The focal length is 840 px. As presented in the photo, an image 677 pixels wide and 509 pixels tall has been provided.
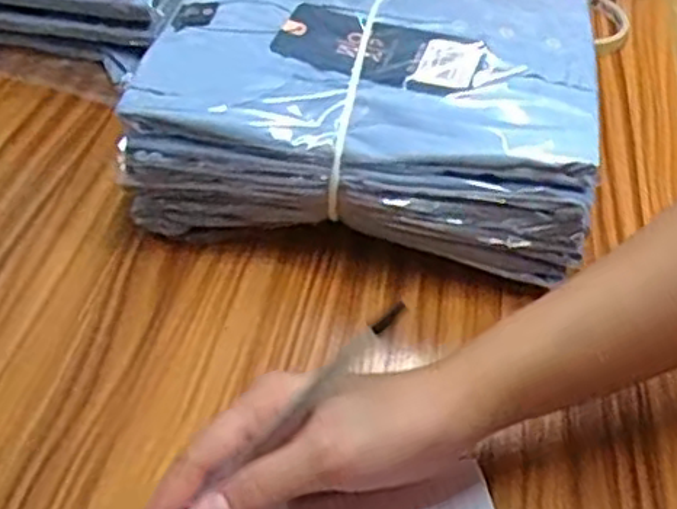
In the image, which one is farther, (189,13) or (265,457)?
(189,13)

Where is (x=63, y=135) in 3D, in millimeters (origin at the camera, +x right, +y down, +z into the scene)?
(-177, -79, 564)

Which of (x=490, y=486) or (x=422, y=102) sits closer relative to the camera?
(x=490, y=486)

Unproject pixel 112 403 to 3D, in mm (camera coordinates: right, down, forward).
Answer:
(-108, 71, 430)

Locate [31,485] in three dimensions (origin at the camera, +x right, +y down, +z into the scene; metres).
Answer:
(-0.134, 0.101, 0.401)

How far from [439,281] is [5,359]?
0.750 ft

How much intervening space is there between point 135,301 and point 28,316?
0.178ft

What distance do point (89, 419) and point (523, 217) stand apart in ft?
0.776

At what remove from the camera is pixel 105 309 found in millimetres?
468

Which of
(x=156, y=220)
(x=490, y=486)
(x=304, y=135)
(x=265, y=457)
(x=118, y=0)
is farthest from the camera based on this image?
(x=118, y=0)

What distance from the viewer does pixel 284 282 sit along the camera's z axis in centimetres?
48.6

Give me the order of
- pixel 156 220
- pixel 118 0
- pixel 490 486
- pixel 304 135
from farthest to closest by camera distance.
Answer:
pixel 118 0
pixel 156 220
pixel 304 135
pixel 490 486

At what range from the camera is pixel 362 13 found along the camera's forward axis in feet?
1.631

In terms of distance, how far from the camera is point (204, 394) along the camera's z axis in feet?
1.424

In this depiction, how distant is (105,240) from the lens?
0.503 metres

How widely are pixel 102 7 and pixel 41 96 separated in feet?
0.243

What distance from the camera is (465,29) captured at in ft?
1.591

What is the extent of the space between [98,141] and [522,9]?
288 millimetres

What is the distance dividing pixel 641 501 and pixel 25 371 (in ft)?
1.002

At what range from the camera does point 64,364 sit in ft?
1.458

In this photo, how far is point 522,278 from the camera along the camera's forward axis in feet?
1.530

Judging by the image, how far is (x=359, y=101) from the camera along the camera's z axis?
1.503 ft

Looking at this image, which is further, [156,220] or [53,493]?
[156,220]
